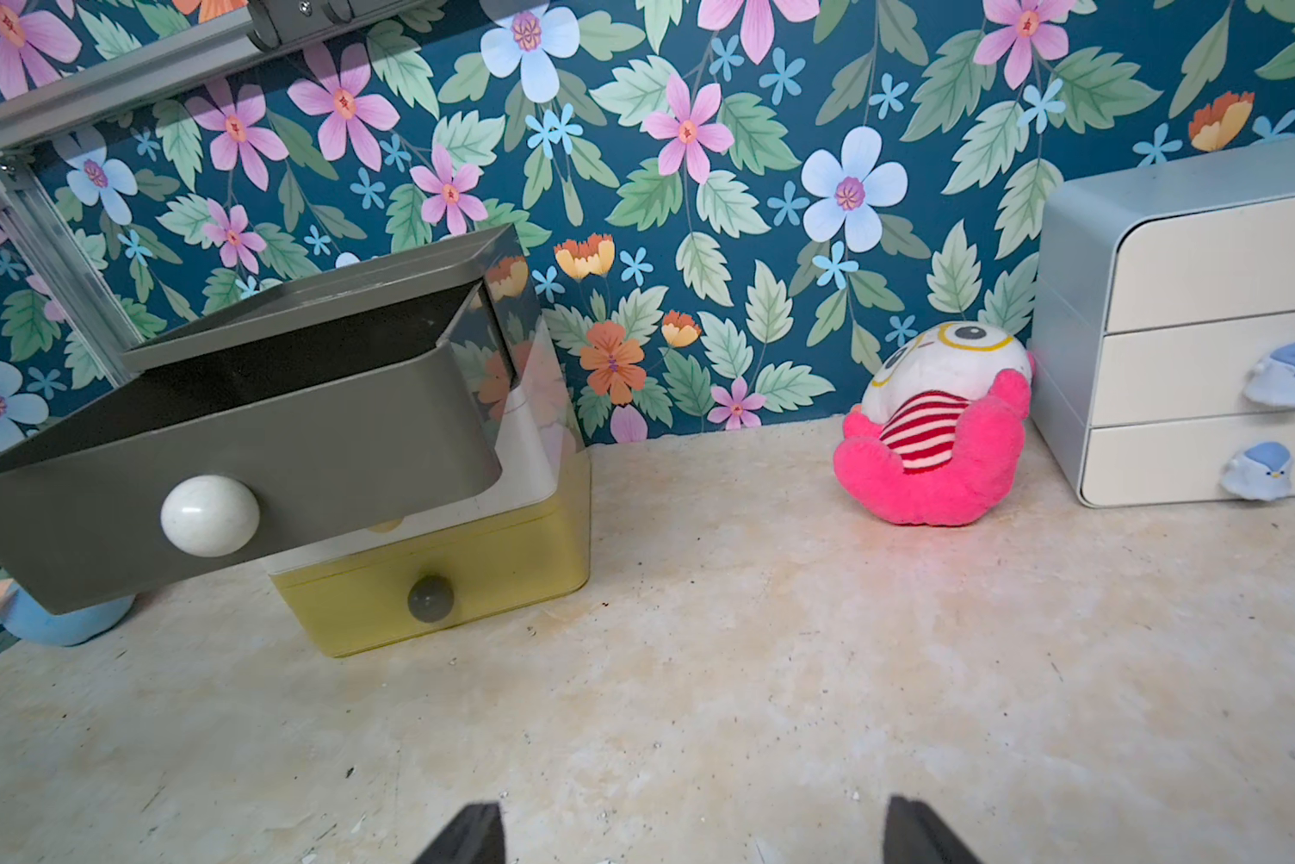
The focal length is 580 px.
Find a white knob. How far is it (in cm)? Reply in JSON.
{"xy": [211, 507], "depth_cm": 21.3}
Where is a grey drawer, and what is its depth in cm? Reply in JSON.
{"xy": [308, 396], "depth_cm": 21.7}
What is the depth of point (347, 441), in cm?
22.7
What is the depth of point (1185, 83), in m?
0.423
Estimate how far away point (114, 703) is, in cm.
43.4
